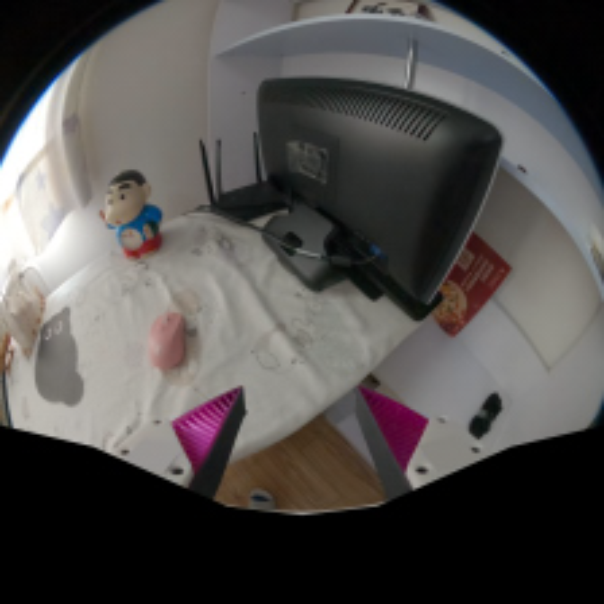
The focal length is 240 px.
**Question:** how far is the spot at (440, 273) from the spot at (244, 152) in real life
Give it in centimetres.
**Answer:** 80.0 centimetres

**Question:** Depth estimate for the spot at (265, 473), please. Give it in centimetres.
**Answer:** 98.1 centimetres

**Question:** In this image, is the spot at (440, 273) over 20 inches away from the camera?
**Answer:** no

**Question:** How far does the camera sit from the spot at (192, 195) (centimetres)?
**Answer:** 77.4 centimetres

